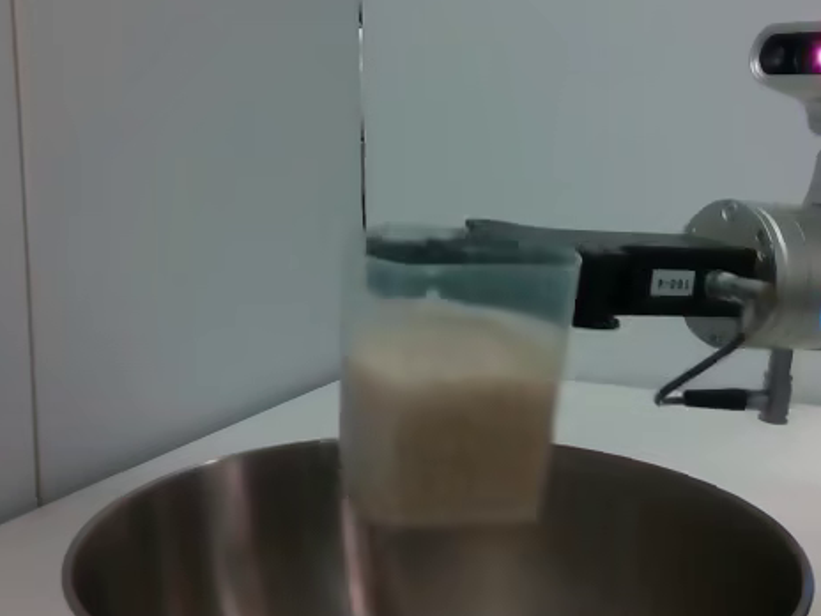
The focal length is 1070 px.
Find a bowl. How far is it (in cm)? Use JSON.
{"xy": [191, 563], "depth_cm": 37.6}
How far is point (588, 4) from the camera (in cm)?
85.6
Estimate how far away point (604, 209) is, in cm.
86.9
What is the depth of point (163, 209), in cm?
73.3
